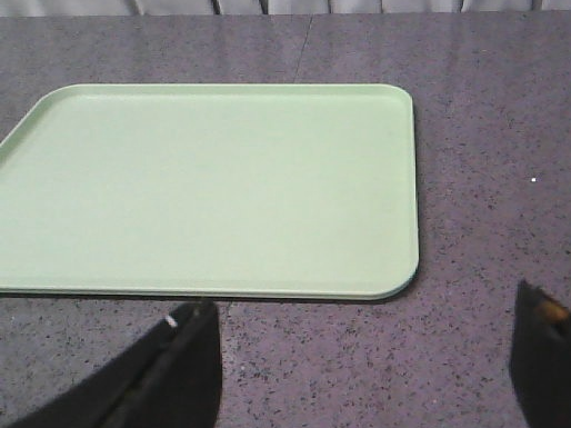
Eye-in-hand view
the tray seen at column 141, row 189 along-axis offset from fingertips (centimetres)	33.0
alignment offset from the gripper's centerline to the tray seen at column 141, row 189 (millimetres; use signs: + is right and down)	-181, 92
